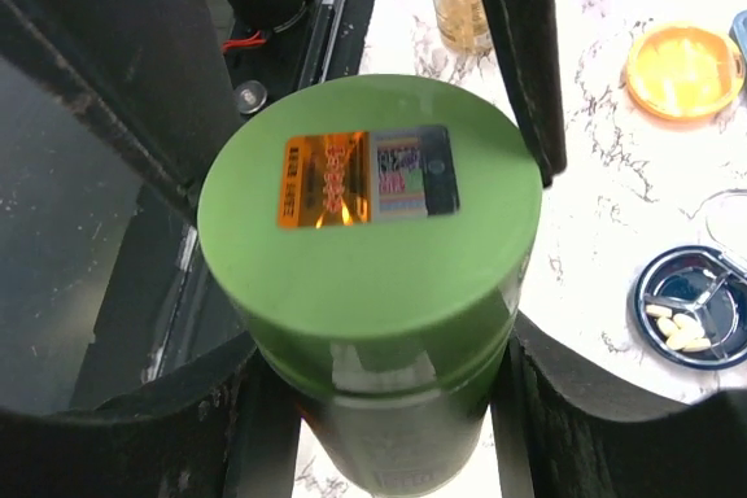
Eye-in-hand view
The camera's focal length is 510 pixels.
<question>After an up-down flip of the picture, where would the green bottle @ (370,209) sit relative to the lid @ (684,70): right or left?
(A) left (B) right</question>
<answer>A</answer>
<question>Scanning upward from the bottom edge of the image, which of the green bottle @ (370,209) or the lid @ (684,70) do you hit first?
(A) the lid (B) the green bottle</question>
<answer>B</answer>
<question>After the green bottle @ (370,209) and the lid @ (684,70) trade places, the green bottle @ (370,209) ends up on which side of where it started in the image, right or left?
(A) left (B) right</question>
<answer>B</answer>
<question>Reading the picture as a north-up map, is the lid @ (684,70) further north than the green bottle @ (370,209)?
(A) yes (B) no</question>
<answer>A</answer>
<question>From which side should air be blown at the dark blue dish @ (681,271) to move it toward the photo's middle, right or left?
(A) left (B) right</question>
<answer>B</answer>
